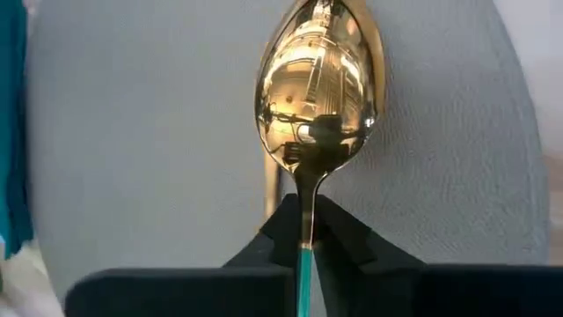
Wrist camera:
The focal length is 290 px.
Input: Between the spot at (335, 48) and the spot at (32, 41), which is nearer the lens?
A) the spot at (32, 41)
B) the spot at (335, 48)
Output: B
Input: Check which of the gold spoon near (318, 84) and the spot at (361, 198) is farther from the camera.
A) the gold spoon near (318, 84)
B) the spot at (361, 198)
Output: B
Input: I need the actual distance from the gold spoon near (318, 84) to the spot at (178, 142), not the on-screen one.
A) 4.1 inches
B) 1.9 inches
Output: A
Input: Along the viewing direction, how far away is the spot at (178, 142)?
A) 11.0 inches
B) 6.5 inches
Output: B
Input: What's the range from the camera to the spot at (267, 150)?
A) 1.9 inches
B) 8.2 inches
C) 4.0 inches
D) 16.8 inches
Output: C
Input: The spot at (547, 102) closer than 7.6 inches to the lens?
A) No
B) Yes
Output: B
